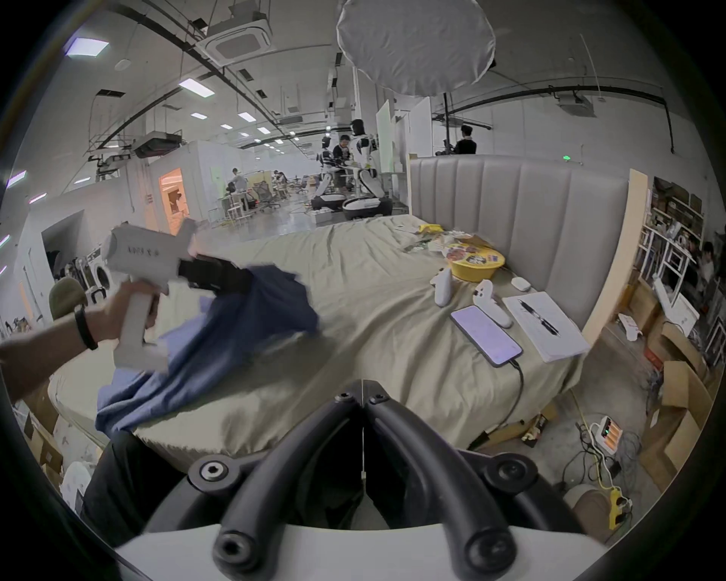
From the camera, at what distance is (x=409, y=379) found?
1.048ft

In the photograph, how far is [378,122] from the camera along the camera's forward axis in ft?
11.81

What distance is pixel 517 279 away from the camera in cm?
51.9

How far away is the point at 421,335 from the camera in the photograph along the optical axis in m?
0.40

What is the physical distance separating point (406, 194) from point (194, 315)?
156.80 inches

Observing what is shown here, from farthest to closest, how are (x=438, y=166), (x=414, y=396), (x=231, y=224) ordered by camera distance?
(x=231, y=224) > (x=438, y=166) > (x=414, y=396)

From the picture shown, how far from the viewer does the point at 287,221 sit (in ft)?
13.49

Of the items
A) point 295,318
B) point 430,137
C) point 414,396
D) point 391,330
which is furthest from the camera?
point 430,137

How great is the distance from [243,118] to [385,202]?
6.61 meters

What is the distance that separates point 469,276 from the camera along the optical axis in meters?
0.54

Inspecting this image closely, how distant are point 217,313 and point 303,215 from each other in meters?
4.58

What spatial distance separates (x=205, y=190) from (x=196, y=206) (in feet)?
1.97

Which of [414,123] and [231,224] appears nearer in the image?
[414,123]

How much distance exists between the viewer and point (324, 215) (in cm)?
347.9

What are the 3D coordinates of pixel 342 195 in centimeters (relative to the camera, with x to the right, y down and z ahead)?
(-41.4, -187.8, 397.2)

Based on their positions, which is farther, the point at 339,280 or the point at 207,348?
the point at 339,280

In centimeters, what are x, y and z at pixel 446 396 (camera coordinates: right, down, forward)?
(12.7, 16.2, 28.7)

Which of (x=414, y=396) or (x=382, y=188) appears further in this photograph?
(x=382, y=188)

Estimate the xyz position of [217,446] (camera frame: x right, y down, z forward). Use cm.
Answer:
(-21.9, 23.4, 21.6)

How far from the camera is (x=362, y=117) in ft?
15.09

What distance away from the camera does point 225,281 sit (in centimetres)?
29.1

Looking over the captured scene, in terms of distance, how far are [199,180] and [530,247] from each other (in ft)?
25.92

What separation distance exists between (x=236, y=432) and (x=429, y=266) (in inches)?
25.13
